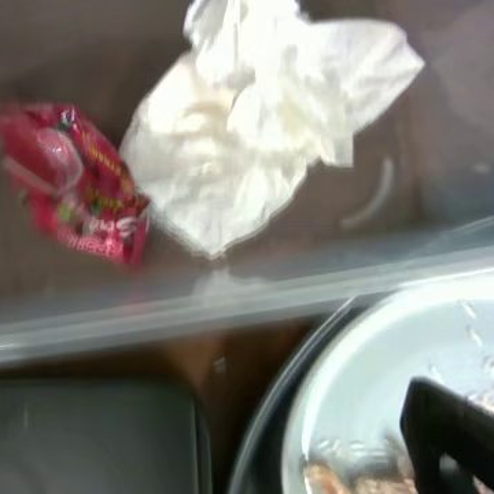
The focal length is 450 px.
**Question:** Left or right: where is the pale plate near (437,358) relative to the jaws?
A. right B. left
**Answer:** A. right

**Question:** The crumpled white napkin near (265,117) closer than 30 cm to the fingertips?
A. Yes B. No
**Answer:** A. Yes

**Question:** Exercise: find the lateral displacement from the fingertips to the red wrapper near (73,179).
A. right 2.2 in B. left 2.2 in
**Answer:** B. left 2.2 in

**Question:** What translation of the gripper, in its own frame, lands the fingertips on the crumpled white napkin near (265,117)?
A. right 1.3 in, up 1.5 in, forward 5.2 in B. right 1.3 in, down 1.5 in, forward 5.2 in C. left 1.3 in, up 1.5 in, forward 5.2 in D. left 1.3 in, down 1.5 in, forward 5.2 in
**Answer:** A. right 1.3 in, up 1.5 in, forward 5.2 in

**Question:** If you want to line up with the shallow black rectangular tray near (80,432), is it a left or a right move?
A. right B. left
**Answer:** B. left

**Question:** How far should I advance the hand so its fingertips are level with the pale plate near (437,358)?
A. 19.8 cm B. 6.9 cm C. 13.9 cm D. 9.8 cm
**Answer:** D. 9.8 cm

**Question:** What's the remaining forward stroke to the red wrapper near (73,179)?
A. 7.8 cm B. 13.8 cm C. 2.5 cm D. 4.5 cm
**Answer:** B. 13.8 cm

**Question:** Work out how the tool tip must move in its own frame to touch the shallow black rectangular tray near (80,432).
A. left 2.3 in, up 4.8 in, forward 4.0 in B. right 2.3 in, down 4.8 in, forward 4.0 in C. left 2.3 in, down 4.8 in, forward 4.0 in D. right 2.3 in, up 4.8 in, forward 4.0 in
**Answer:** C. left 2.3 in, down 4.8 in, forward 4.0 in

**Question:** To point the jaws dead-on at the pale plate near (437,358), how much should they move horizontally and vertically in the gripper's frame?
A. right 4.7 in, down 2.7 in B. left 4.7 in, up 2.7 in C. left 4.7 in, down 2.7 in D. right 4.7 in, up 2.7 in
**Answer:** A. right 4.7 in, down 2.7 in

